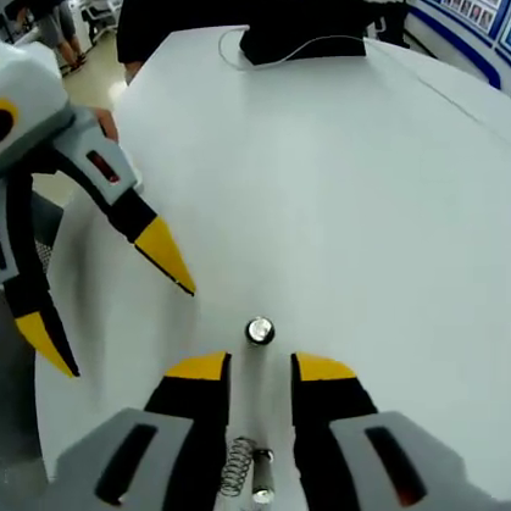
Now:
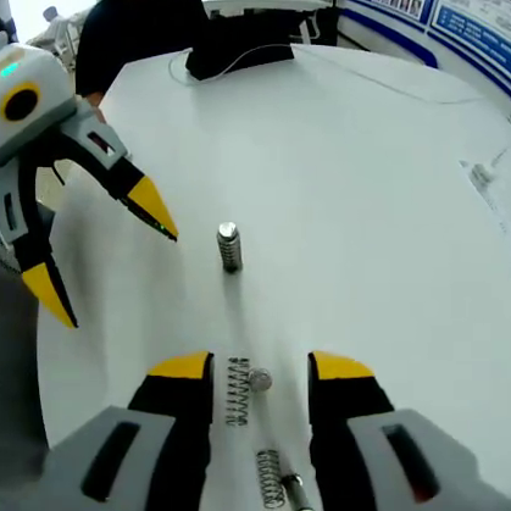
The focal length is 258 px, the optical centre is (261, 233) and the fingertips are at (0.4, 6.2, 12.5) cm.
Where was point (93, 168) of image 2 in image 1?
[94, 196]
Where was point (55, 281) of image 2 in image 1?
[52, 329]
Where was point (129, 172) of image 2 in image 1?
[138, 209]
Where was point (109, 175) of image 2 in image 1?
[112, 209]
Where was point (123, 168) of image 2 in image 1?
[131, 203]
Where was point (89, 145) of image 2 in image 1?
[88, 169]
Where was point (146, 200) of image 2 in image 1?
[158, 252]
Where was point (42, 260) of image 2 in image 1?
[35, 308]
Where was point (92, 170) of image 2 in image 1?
[93, 196]
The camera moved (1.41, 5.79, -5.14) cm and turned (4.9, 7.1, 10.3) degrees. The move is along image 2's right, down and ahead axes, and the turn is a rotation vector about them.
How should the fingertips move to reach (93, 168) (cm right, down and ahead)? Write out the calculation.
In image 1: (94, 196)
Lens distortion: too large to triangulate
Depth ≈ 16.5 cm
Right of the camera ≈ -13.1 cm
Down from the camera ≈ -5.0 cm
From the fingertips = (right, down, depth) - fingertips = (-13.1, -5.0, 16.5) - (0.4, 6.2, 12.5) = (-13.5, -11.2, 4.0) cm
If I closed now, would that point be between the fingertips? no
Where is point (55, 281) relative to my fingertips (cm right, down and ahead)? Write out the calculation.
In image 1: (52, 329)
Lens distortion: too large to triangulate
Depth ≈ 14.1 cm
Right of the camera ≈ -15.0 cm
Down from the camera ≈ 3.5 cm
From the fingertips = (right, down, depth) - fingertips = (-15.0, 3.5, 14.1) - (0.4, 6.2, 12.5) = (-15.4, -2.7, 1.6) cm
If I closed now, would that point be between the fingertips? no
